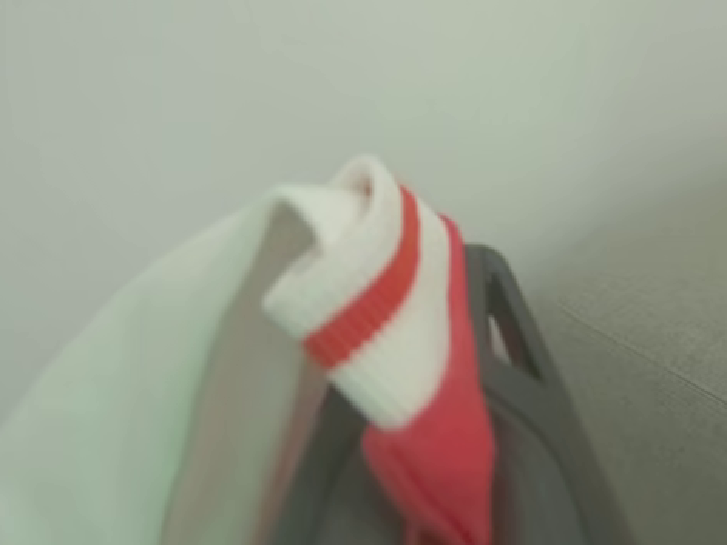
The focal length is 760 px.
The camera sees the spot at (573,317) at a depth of 0.652 metres.
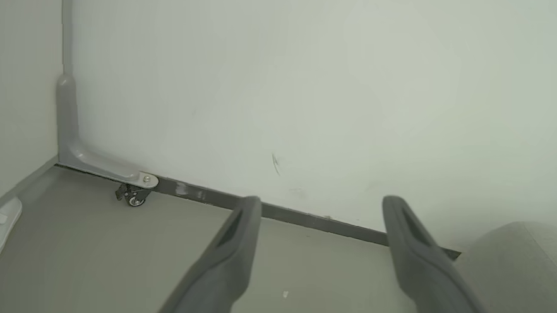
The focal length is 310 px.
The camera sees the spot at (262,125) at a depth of 0.726 metres.
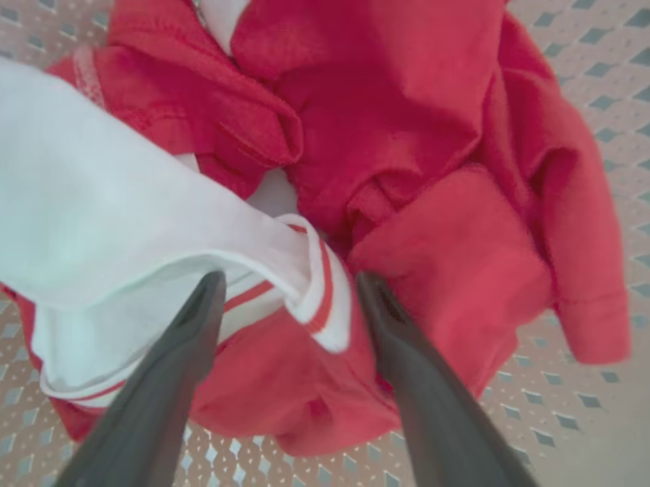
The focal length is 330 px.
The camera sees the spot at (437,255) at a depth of 0.103 metres.
